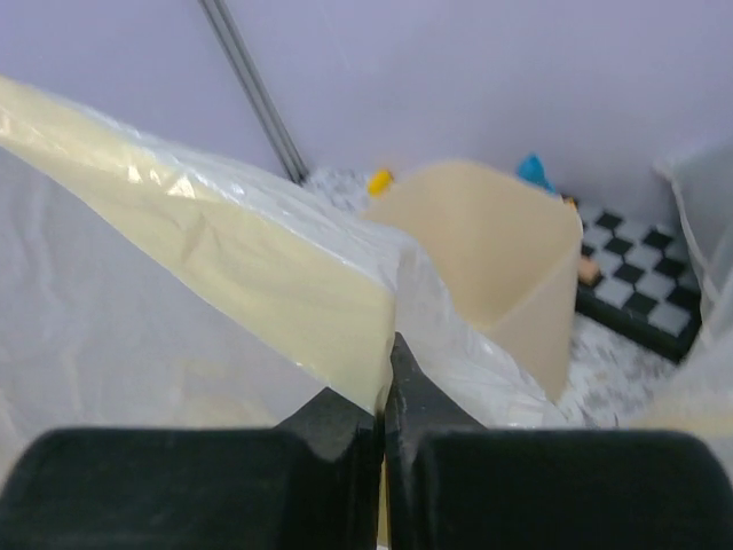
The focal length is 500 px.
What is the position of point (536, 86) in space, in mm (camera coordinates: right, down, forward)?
(232, -257, 667)

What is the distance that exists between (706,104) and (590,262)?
227mm

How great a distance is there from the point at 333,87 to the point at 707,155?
22.70 inches

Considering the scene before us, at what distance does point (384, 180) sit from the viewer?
0.954m

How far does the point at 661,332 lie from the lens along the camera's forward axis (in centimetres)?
56.9

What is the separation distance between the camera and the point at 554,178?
768mm

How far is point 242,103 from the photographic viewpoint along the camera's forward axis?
0.949 m

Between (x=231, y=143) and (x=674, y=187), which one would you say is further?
(x=231, y=143)

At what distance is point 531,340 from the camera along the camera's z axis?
0.430 m

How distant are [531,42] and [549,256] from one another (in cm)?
30.9

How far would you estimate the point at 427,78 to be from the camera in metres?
0.750

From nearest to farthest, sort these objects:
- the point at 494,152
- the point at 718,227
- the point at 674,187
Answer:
1. the point at 718,227
2. the point at 674,187
3. the point at 494,152

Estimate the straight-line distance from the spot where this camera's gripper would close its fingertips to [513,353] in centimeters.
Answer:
29.8

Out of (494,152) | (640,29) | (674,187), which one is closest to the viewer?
(640,29)

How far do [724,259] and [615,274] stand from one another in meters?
0.179

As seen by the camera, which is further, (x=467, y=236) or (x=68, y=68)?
(x=68, y=68)

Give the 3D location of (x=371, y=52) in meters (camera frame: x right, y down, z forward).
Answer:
(0.008, -0.343, 0.765)

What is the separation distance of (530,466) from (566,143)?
2.504ft

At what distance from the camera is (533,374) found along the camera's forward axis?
0.478m

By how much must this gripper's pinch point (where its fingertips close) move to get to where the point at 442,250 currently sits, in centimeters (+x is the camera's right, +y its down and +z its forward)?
(8.8, -5.0, 45.2)

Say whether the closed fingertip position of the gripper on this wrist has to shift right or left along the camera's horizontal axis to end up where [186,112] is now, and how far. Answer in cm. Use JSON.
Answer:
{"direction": "left", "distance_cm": 31.3}

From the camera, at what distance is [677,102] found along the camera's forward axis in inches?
23.03

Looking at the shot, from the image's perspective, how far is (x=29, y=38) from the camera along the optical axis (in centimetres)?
65.4

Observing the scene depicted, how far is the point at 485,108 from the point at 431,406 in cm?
72.5

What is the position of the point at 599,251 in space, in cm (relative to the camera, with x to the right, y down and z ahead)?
(32.1, -3.2, 66.9)

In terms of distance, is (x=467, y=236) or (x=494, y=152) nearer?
(x=467, y=236)

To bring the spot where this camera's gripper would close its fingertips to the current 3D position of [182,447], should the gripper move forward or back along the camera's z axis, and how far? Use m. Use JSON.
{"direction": "back", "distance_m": 0.115}
